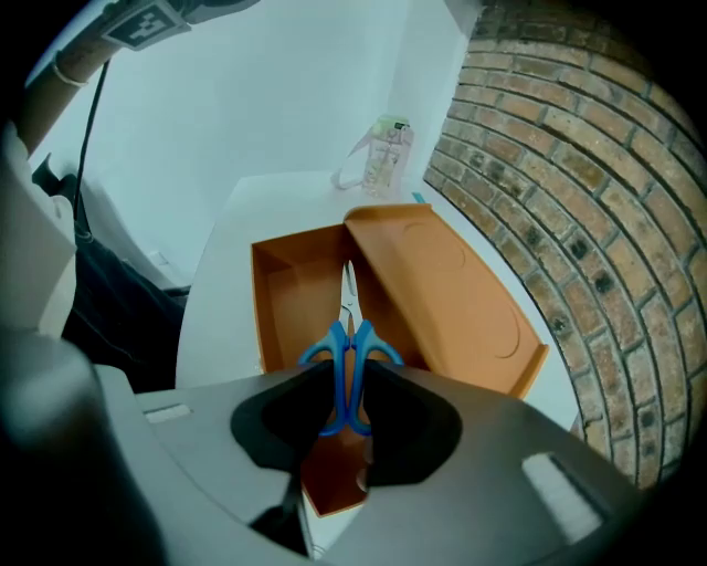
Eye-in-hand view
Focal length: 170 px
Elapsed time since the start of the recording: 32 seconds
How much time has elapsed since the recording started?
A total of 32 seconds has elapsed since the recording started.

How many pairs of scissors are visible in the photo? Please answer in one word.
One

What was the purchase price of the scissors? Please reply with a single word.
Unknown

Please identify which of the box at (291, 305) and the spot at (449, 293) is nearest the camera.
Should be the spot at (449, 293).

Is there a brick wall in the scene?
Yes, there is.

